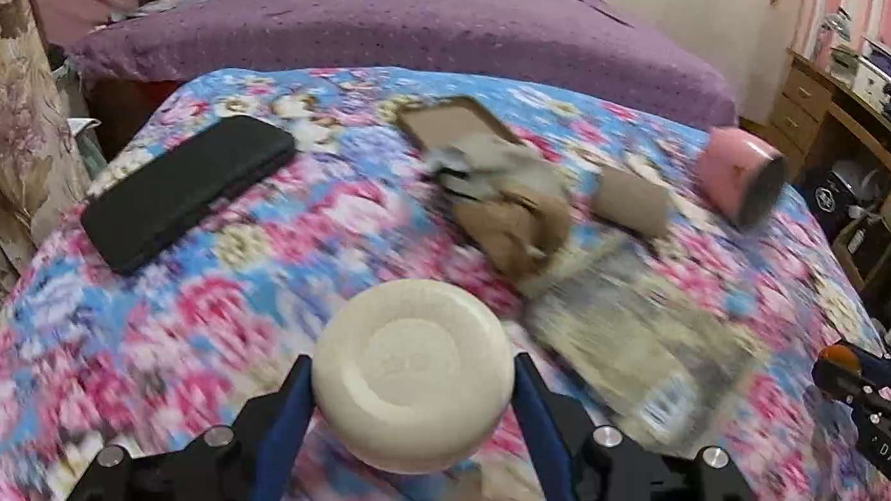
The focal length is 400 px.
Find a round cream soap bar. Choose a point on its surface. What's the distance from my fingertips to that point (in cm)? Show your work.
Where the fingertips would meet: pixel (410, 359), depth ≈ 13.1 cm
Round cream soap bar: pixel (414, 374), depth ≈ 10.3 cm
Ahead = object depth - fingertip depth = 10.3 - 13.1 = -2.8 cm
Right of the fingertips ≈ 0.1 cm
Down from the fingertips ≈ -0.3 cm
Total distance = √(ahead² + right² + down²) = √((-2.8)² + 0.1² + (-0.3)²) = 2.8 cm
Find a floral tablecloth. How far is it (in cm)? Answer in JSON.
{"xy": [167, 349], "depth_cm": 15.4}
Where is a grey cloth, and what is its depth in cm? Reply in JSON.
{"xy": [500, 163], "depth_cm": 22.1}
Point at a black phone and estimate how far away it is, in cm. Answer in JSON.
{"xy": [190, 189], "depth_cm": 21.6}
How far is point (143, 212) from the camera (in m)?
0.198
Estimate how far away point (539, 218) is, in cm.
17.4
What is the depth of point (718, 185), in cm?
24.2
